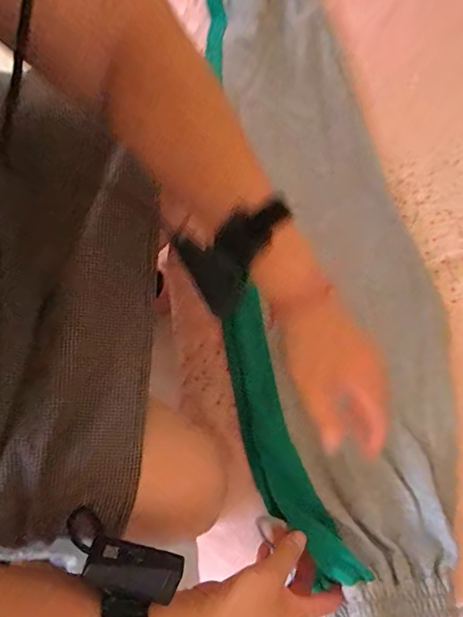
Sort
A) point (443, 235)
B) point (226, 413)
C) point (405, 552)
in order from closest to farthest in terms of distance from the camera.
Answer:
point (405, 552) < point (226, 413) < point (443, 235)

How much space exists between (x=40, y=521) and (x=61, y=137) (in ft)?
1.03

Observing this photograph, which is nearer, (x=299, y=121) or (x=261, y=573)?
(x=261, y=573)

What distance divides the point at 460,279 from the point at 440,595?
37.0 cm

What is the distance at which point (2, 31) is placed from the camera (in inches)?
12.26

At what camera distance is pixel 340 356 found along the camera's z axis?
1.122ft

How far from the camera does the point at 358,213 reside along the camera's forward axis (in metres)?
0.60

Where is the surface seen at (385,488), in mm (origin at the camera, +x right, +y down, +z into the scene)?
(165, 195, 457)

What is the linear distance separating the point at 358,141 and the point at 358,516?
471 mm

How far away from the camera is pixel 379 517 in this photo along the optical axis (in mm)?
440

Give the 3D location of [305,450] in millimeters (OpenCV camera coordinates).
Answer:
(84, 164, 490)

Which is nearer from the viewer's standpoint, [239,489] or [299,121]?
[239,489]

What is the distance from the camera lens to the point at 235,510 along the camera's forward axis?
0.49m

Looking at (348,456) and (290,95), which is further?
(290,95)

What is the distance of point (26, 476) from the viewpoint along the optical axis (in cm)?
34.9

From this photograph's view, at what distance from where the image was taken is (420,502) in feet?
1.47

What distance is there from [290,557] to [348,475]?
12.1cm

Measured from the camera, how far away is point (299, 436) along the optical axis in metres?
0.50

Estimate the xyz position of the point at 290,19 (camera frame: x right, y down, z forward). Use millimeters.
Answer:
(86, -401, 695)

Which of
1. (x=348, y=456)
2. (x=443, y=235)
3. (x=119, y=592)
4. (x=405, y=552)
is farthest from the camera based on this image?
(x=443, y=235)

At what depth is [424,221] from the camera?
613 millimetres

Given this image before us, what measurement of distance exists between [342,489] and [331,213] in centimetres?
35.3

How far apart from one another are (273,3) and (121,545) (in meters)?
0.72
